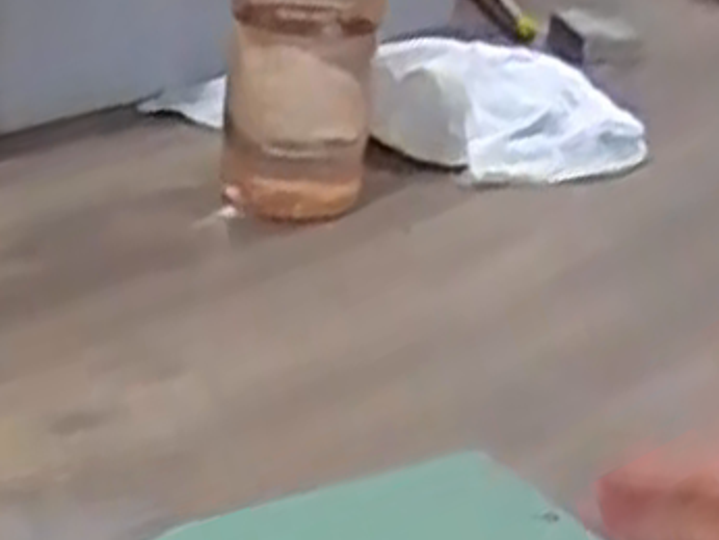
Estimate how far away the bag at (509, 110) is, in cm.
121.0
